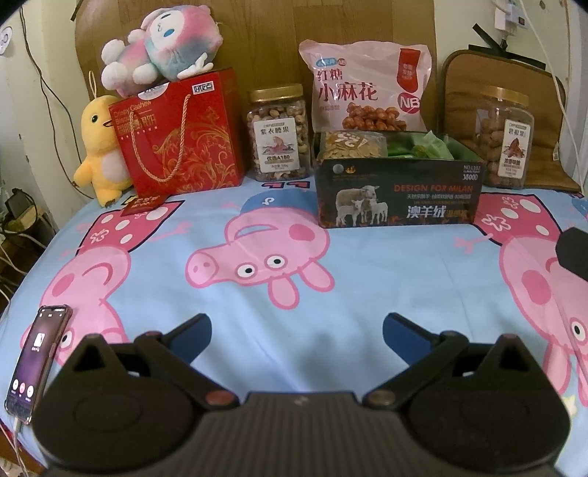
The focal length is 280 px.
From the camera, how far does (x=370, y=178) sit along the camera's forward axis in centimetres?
26.7

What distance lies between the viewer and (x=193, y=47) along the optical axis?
296 mm

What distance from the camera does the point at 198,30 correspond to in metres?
0.290

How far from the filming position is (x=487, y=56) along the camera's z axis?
33.1cm

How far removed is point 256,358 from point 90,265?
0.285 meters

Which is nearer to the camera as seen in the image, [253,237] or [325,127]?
[253,237]

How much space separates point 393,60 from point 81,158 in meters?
0.750

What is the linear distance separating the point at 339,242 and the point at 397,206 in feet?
0.254

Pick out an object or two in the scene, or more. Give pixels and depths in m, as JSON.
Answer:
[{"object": "cashew jar", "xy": [278, 132], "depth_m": 0.378}, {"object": "red gift bag", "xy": [179, 136], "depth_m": 0.369}, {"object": "pecan jar", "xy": [505, 138], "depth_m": 0.305}, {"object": "black cardboard box", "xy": [399, 195], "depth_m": 0.276}, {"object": "seed packet", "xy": [351, 144], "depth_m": 0.322}, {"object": "pink snack bag", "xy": [366, 92], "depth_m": 0.373}]

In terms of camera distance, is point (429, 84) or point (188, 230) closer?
point (188, 230)

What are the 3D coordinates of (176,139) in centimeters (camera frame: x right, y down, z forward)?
(-19.6, -17.6, 37.1)

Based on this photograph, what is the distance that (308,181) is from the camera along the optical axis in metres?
0.413

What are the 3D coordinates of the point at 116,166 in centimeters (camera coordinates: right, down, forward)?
(-34.4, -16.0, 40.6)

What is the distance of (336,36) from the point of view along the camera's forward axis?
1.197ft

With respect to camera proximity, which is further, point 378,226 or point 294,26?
point 294,26

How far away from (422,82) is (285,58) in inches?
9.60

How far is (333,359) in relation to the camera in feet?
0.611

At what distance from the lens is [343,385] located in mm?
169
